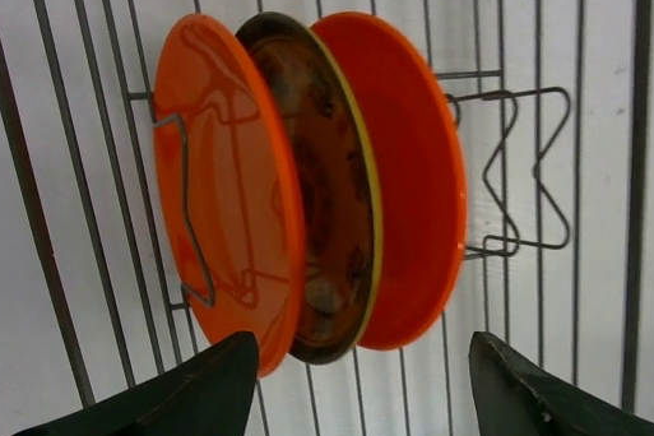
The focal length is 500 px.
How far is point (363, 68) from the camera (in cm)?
19.8
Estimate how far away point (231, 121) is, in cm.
17.7
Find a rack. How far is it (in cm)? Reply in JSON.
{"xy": [640, 166], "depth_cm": 36.3}
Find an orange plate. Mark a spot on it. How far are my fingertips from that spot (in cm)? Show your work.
Where the fingertips would meet: at (359, 335), depth ≈ 14.9 cm
Orange plate: at (225, 218), depth ≈ 19.9 cm
Ahead = object depth - fingertip depth = 19.9 - 14.9 = 5.0 cm
Right of the fingertips ≈ -5.5 cm
Down from the fingertips ≈ -4.1 cm
Straight-line distance = √(ahead² + right² + down²) = √(5.0² + (-5.5)² + (-4.1)²) = 8.5 cm
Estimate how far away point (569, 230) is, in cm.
35.6
